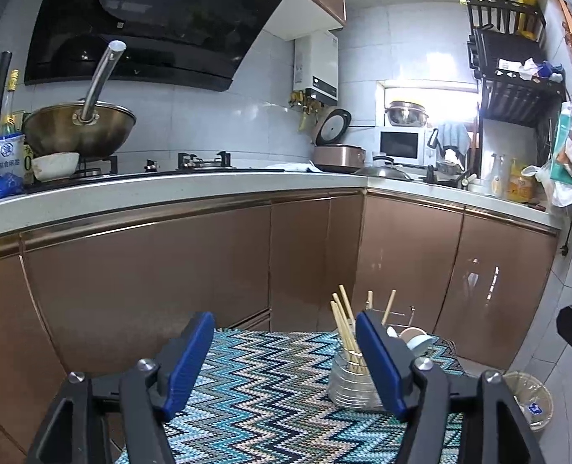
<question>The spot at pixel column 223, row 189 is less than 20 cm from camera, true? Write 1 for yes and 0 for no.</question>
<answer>0</answer>
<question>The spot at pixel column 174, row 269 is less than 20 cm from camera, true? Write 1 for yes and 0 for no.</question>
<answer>0</answer>
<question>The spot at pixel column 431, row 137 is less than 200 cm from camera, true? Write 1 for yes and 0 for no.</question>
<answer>1</answer>
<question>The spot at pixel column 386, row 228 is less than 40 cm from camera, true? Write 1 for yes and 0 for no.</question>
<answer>0</answer>
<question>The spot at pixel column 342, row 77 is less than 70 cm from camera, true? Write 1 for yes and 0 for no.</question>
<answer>0</answer>
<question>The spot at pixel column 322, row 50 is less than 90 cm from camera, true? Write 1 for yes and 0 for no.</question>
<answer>0</answer>
